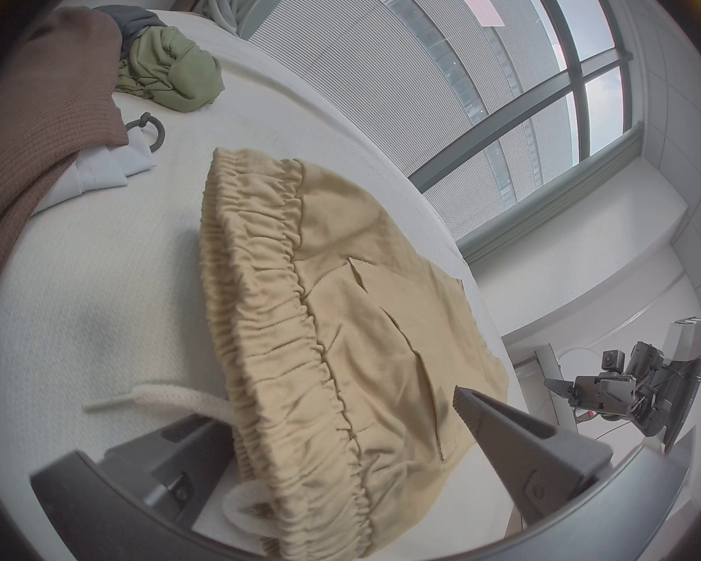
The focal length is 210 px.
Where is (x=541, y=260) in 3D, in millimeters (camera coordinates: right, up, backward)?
(1741, 202, -1449)

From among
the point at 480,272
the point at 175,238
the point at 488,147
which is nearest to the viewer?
the point at 175,238

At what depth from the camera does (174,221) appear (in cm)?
8.0

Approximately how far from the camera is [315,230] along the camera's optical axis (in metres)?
0.08

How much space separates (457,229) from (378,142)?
1.02 m

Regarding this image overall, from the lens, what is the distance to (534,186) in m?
1.31

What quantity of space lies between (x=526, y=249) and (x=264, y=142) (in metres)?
2.23

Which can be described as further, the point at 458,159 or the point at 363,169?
the point at 458,159

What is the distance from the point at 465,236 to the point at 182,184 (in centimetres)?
197.3

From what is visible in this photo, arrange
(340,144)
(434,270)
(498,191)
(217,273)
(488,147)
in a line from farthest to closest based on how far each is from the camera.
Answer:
(498,191) > (488,147) > (340,144) > (434,270) > (217,273)

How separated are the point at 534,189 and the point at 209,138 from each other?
222.2 cm

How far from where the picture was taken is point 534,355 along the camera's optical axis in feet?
5.43

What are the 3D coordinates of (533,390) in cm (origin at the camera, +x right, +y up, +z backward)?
(204.4, -120.2, -160.1)

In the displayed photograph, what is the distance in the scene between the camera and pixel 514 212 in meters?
1.39

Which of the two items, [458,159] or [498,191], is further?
[498,191]

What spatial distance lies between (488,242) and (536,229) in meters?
0.56

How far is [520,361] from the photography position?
69.23 inches

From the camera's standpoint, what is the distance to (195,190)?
97mm

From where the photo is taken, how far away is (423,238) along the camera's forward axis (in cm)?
44.9

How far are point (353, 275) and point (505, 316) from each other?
2081 millimetres

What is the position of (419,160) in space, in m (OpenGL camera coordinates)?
(0.462, 0.824, -1.251)

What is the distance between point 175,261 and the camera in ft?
0.24
